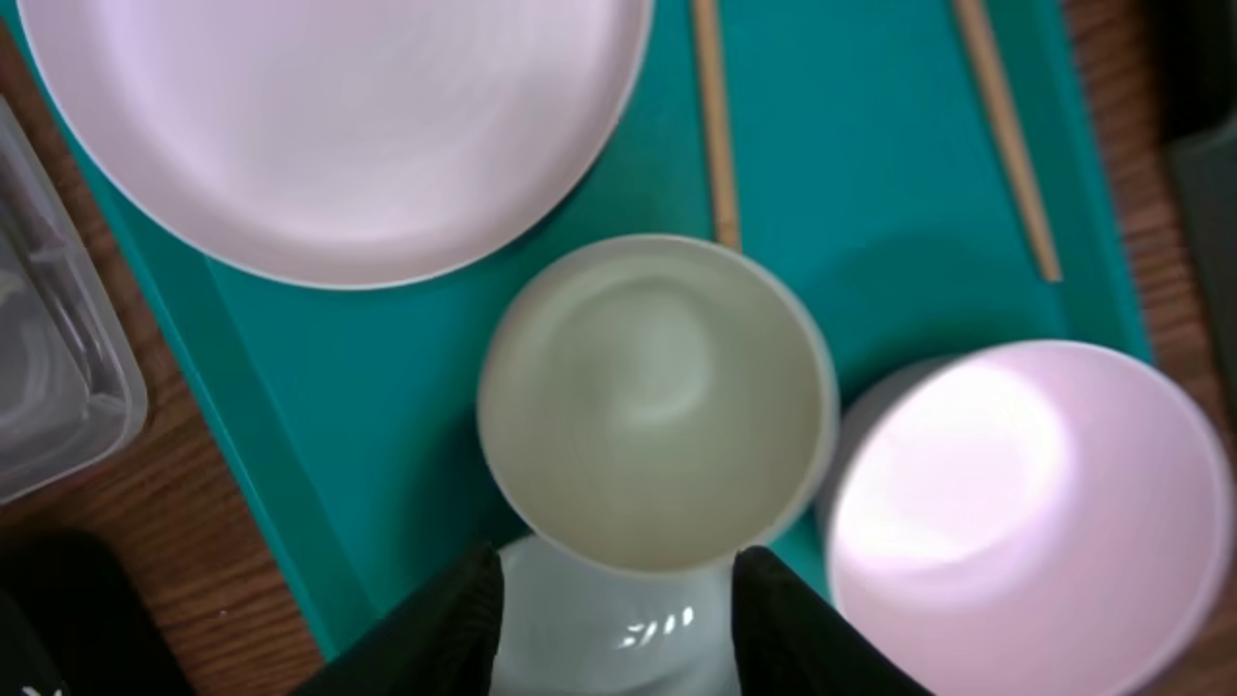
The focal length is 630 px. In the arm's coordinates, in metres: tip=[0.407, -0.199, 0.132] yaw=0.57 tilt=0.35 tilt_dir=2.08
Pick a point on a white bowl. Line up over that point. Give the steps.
White bowl: at (625, 463)
Spot straight below the gripper: (610, 473)
Offset right in the picture ≈ 0.004 m
Offset up in the picture ≈ 0.002 m
Picture right, in the arm's axes = (cos(yaw), sin(yaw)) = (cos(0.57), sin(0.57)) = (0.842, 0.540)
Picture up, in the arm's axes = (-sin(yaw), cos(yaw)) = (-0.540, 0.842)
Move = offset right × picture right + offset up × picture up = 0.004 × (0.842, 0.540) + 0.002 × (-0.540, 0.842) = (0.002, 0.004) m
Goal = tip + move = (0.407, -0.199) + (0.002, 0.004) = (0.409, -0.195) m
Length of the move = √(0.002² + 0.004²) = 0.004 m
Lined up to begin with (within 0.02 m)? 0.004 < 0.02, so yes
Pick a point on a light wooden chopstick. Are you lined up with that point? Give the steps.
Light wooden chopstick: at (1040, 244)
Spot straight below the gripper: (610, 473)
Offset right in the picture ≈ 0.150 m
Offset up in the picture ≈ 0.058 m
Picture right, in the arm's axes = (cos(yaw), sin(yaw)) = (cos(0.57), sin(0.57)) = (0.842, 0.540)
Picture up, in the arm's axes = (-sin(yaw), cos(yaw)) = (-0.540, 0.842)
Move = offset right × picture right + offset up × picture up = 0.150 × (0.842, 0.540) + 0.058 × (-0.540, 0.842) = (0.095, 0.130) m
Goal = tip + move = (0.407, -0.199) + (0.095, 0.130) = (0.502, -0.069) m
Length of the move = √(0.095² + 0.130²) = 0.161 m
Lined up (within 0.02 m)? 0.161 ≥ 0.02, so no
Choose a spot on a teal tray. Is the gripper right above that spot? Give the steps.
Teal tray: at (329, 374)
Spot straight below the gripper: (610, 473)
Offset right in the picture ≈ -0.099 m
Offset up in the picture ≈ 0.011 m
Picture right, in the arm's axes = (cos(yaw), sin(yaw)) = (cos(0.57), sin(0.57)) = (0.842, 0.540)
Picture up, in the arm's axes = (-sin(yaw), cos(yaw)) = (-0.540, 0.842)
Move = offset right × picture right + offset up × picture up = -0.099 × (0.842, 0.540) + 0.011 × (-0.540, 0.842) = (-0.089, -0.044) m
Goal = tip + move = (0.407, -0.199) + (-0.089, -0.044) = (0.318, -0.243) m
Length of the move = √((-0.089)² + (-0.044)²) = 0.099 m
Lined up (within 0.02 m)? 0.099 ≥ 0.02, so no
